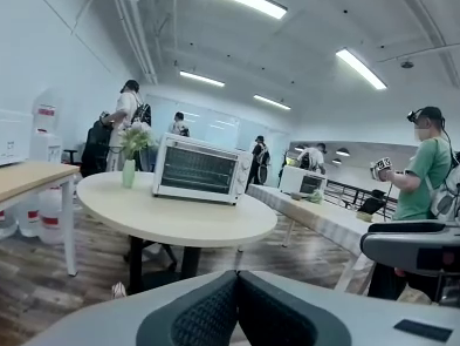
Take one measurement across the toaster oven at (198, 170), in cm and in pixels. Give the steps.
Real size ≈ 43.9 cm
Opposite edges: (154, 163), (245, 179)
Apparent size = sqrt((245 - 154)^2 + (179 - 163)^2) = 92 px
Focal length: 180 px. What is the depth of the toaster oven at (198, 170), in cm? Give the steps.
Distance from the camera = focal length * real size / apparent size = 180 * 43.9 / 92 = 85.9 cm
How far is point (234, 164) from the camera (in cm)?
87.0
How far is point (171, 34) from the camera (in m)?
3.628
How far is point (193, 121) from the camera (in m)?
5.686
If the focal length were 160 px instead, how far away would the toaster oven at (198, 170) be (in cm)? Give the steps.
Distance from the camera = focal length * real size / apparent size = 160 * 43.9 / 92 = 76.3 cm
